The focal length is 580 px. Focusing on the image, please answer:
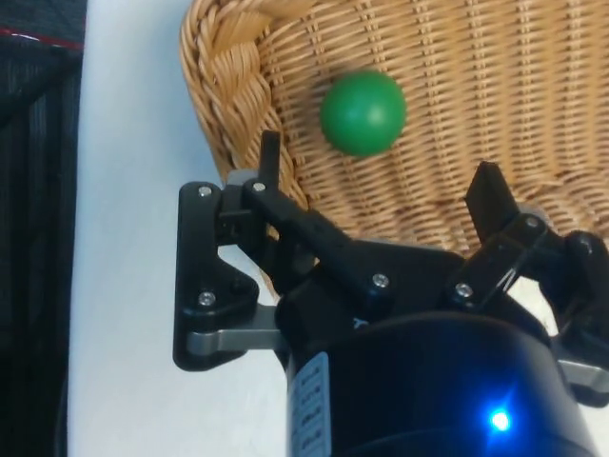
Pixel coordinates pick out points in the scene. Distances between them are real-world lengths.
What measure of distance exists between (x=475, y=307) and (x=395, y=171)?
0.729 ft

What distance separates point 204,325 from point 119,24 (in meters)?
0.23

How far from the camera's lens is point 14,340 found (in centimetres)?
124.8

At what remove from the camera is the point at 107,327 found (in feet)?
1.38

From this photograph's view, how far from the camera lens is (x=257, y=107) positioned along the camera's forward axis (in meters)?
0.30

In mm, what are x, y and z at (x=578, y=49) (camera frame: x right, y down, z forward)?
(145, -101, 311)

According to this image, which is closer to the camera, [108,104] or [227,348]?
[227,348]

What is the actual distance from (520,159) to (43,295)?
1163 millimetres

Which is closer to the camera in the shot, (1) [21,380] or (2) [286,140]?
(2) [286,140]

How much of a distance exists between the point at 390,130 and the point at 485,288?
0.15m

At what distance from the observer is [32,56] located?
107.6cm

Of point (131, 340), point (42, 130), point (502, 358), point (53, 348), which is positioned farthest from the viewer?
point (53, 348)

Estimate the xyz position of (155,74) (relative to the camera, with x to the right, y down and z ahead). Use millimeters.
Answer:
(-84, -91, 323)

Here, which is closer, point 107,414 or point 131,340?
point 131,340

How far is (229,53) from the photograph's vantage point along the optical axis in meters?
0.28

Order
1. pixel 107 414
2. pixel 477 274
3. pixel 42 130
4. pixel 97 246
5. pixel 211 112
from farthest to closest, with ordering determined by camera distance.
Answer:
1. pixel 42 130
2. pixel 107 414
3. pixel 97 246
4. pixel 211 112
5. pixel 477 274

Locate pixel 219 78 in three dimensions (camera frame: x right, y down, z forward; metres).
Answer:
(-0.040, -0.074, 0.268)

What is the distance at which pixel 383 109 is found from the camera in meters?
0.26

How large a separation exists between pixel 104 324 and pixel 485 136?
0.29m

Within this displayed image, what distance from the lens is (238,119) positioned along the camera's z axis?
0.28 meters

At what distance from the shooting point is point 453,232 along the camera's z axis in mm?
354

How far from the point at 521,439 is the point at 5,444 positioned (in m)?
1.62

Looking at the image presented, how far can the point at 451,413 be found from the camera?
0.10 m
